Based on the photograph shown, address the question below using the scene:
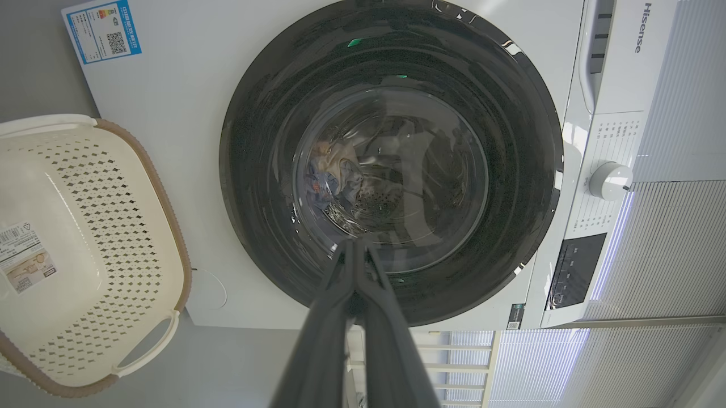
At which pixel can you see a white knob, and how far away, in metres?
(610, 181), 0.352 metres

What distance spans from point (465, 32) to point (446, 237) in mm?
272

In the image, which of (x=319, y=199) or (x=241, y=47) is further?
(x=319, y=199)

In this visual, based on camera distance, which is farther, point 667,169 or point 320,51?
point 667,169

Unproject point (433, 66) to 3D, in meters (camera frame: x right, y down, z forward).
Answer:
(0.082, -0.149, 0.315)

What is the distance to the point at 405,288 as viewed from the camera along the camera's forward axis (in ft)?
1.444

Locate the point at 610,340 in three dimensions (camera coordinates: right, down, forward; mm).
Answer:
(1322, 764, 1409)

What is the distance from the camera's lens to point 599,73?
315mm

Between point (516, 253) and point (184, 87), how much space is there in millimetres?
505

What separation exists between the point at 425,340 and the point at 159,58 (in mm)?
1459

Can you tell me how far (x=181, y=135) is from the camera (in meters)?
0.398

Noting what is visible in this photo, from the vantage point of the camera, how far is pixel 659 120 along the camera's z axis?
3.272ft

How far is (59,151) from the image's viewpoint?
0.322 m

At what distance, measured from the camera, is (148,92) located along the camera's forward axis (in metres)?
0.378

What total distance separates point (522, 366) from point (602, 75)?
1.720 m

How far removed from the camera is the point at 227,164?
1.209 feet

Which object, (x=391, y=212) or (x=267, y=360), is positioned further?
(x=267, y=360)

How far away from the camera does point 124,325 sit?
14.35 inches
